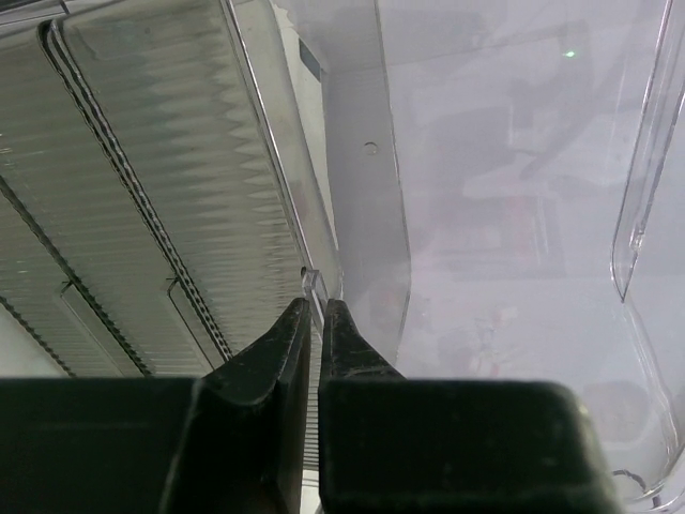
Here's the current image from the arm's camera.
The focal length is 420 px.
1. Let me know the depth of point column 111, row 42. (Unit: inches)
5.0 in
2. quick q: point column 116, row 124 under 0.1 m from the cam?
no
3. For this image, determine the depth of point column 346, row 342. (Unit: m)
0.101 m
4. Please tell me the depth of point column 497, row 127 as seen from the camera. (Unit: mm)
272 mm
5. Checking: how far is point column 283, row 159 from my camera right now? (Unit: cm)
15.5 cm
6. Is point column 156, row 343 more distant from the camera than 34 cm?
no
